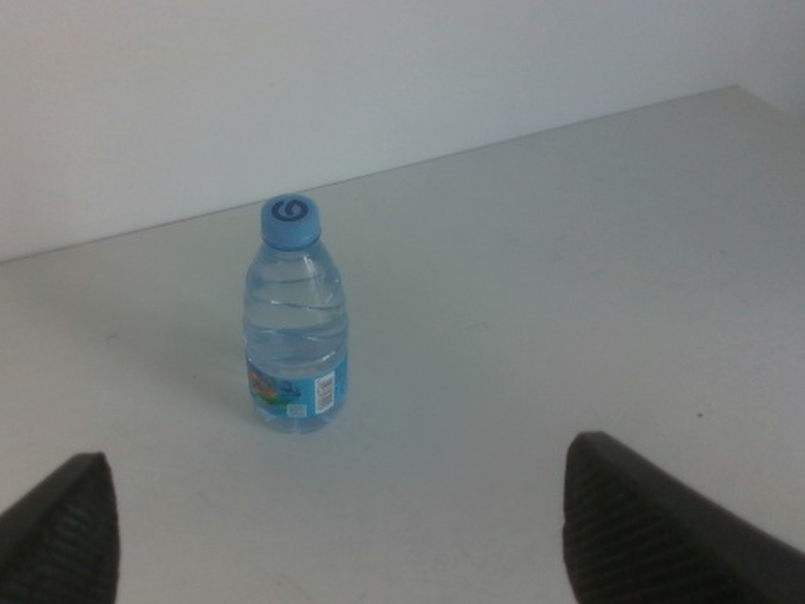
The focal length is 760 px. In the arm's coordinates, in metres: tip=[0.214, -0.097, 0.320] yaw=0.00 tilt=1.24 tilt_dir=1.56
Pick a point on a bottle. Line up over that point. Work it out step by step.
Bottle: pixel (294, 294)
Spot straight below the gripper: below the picture
Offset right in the picture ≈ -0.018 m
Offset up in the picture ≈ 0.253 m
Picture right, in the arm's axes = (cos(yaw), sin(yaw)) = (cos(0.00), sin(0.00)) = (1.000, 0.000)
Picture up, in the arm's axes = (-sin(yaw), cos(yaw)) = (0.000, 1.000)
Move = offset right × picture right + offset up × picture up = -0.018 × (1.000, 0.000) + 0.253 × (0.000, 1.000) = (-0.018, 0.253) m
New position = tip + move = (0.214, -0.097) + (-0.018, 0.253) = (0.196, 0.156) m
Distance to move = √((-0.018)² + 0.253²) = 0.254 m
Lined up before the move (within 0.02 m)? 0.254 ≥ 0.02, so no
